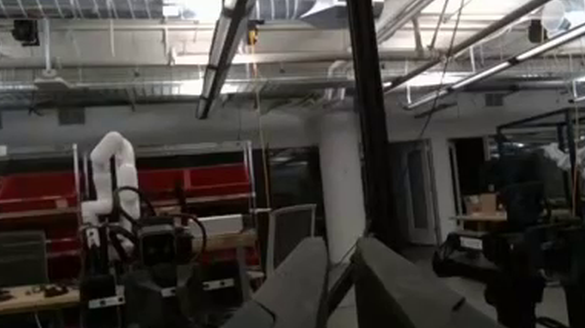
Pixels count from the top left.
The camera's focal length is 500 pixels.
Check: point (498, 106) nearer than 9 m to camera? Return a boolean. True
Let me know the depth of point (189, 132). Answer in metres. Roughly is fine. It's roughly 4.9 m from the lens.
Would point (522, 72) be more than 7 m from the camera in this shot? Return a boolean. False
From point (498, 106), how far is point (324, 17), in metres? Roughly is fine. Straight line: 2.6 m.
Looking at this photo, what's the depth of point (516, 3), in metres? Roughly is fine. It's about 4.1 m away.
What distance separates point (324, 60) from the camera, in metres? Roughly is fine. It's about 4.7 m away.
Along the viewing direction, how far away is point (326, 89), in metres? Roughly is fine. Looks like 5.2 m.
